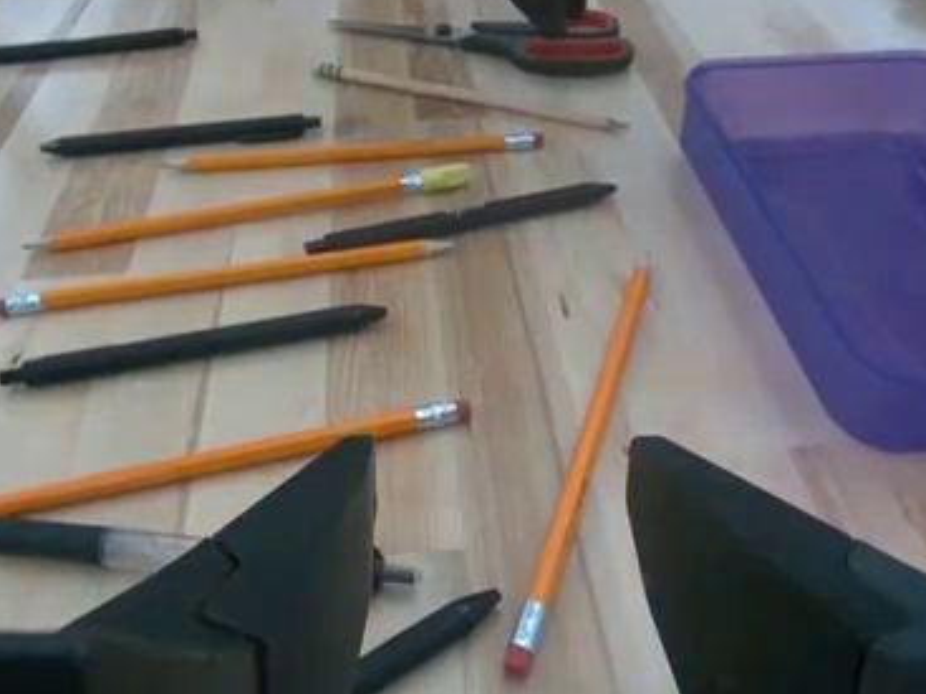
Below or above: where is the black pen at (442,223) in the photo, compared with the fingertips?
above

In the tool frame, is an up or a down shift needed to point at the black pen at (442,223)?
down

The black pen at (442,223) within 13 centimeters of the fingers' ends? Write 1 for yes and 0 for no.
0

